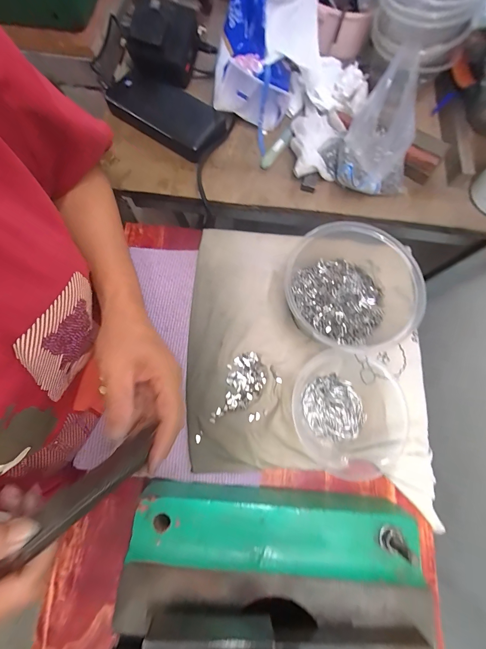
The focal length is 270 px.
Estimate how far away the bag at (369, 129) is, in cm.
30.5
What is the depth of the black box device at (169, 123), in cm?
36.3
